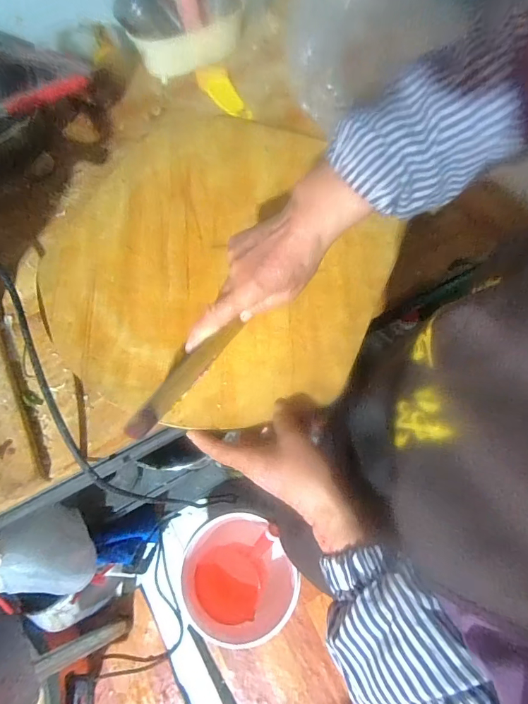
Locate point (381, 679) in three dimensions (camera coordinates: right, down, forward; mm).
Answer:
(72, 201, 248)

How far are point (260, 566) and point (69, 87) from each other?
0.909m

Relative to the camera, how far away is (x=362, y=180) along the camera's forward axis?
0.297 m

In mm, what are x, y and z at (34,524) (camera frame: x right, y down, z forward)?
(-286, 216, 506)

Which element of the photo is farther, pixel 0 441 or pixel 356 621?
pixel 0 441

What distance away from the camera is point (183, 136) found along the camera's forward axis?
52.4cm

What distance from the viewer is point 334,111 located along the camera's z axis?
463 mm

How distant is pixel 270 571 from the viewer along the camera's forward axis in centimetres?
89.2

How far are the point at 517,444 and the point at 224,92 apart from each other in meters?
0.569

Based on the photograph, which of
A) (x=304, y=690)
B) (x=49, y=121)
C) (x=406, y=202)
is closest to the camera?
(x=406, y=202)

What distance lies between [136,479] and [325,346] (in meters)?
0.404

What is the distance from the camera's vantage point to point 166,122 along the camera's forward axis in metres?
0.538

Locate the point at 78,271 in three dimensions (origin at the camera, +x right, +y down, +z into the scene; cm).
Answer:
(-20.5, -8.8, 44.5)

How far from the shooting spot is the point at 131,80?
1.803 ft

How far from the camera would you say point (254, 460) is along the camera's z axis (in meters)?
0.337

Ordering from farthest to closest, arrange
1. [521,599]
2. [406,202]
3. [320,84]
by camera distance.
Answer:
[320,84] → [406,202] → [521,599]

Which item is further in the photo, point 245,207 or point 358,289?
point 245,207

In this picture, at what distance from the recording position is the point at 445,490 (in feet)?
0.714

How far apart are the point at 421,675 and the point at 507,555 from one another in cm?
11.6

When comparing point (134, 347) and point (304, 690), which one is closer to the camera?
point (134, 347)

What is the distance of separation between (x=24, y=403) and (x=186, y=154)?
35.0cm

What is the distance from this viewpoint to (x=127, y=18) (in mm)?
482

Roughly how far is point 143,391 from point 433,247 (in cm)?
35.6
